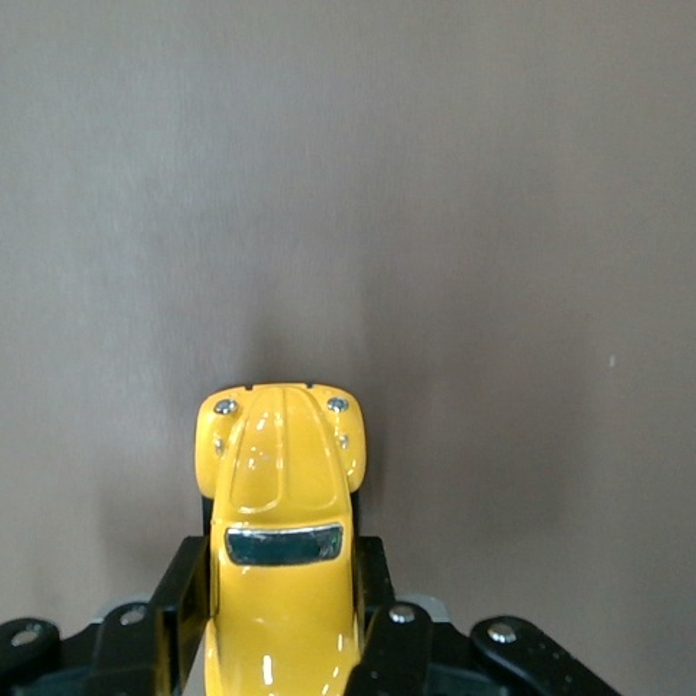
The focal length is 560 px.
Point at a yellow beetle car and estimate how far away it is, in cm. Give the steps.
Location: (280, 448)
Opposite edges: (210, 539), (353, 539)
Size in the image = 353 - 210 = 143 px
Physical size: about 3.5 cm
Depth = focal length * physical size / size in the image = 560 * 3.5 / 143 = 13.7 cm
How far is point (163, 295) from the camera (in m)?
0.154
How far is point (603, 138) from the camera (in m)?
0.159
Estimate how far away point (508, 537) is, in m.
0.166
